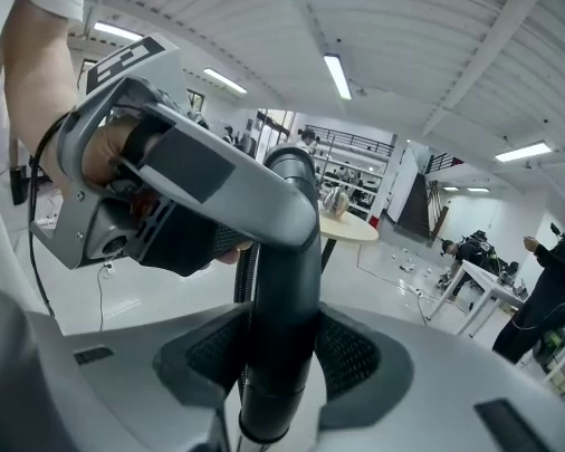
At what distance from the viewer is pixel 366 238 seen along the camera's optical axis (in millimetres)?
913

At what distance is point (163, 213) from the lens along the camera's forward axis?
0.327ft

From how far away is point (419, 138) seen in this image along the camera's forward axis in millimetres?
2963

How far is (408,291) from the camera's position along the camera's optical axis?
6.124ft

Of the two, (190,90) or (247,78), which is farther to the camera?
(190,90)

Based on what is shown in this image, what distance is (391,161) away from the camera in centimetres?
339.4

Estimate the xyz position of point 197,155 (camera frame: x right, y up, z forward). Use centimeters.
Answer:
(-3.6, 2.9, 6.2)

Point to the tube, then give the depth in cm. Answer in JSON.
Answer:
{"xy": [288, 268], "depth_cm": 9.1}

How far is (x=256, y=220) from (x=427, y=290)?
3.037 m

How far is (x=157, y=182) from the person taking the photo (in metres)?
0.061

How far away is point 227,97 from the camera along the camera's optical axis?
4.508m

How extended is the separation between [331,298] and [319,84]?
379.9 centimetres

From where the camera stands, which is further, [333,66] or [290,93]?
[290,93]

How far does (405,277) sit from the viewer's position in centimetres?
224.4

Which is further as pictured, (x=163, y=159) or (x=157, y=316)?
(x=157, y=316)

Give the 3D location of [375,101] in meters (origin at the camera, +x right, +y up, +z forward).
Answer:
(1.905, 2.545, 2.686)

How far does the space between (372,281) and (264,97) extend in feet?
16.868

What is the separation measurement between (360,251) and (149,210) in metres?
3.048
